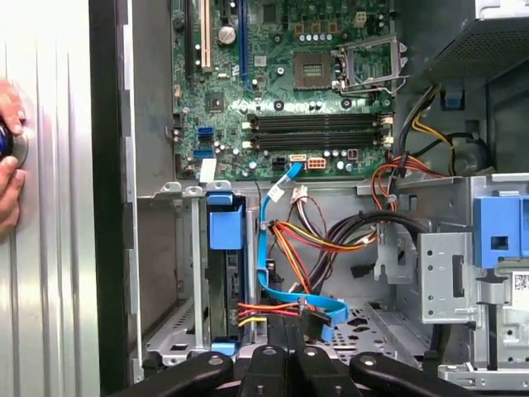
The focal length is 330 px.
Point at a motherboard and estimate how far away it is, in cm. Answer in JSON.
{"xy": [283, 82], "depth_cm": 36.5}
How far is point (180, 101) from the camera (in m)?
0.370
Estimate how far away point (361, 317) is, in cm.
34.3
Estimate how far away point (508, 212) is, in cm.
20.5
